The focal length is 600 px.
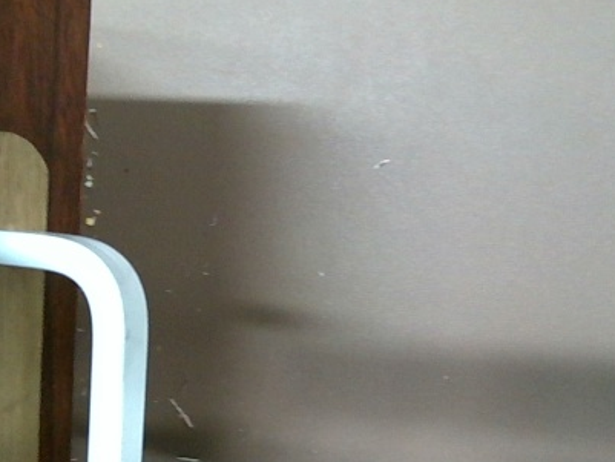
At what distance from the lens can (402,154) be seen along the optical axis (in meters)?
0.261

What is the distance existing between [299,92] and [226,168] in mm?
47

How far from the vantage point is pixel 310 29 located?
10.61 inches

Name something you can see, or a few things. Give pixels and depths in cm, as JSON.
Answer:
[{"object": "white handle", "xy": [115, 419], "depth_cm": 12.5}]

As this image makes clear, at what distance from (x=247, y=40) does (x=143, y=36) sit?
0.050 m

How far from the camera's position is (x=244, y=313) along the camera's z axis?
0.276 m

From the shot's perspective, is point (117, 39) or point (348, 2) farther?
point (117, 39)

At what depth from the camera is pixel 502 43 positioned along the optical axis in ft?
0.831

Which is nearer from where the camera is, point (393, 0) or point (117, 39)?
point (393, 0)

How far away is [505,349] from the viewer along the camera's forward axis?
0.252 metres

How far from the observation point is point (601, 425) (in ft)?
0.798

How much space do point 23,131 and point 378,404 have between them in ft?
0.598

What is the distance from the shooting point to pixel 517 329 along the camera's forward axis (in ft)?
0.823

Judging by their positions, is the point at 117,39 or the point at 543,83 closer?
the point at 543,83

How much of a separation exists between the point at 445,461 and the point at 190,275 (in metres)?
0.145

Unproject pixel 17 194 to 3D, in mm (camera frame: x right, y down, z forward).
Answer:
(-70, -9, 147)

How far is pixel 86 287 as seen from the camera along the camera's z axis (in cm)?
12.7

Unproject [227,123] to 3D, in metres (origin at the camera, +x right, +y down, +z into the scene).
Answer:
(-0.036, -0.048, 0.277)
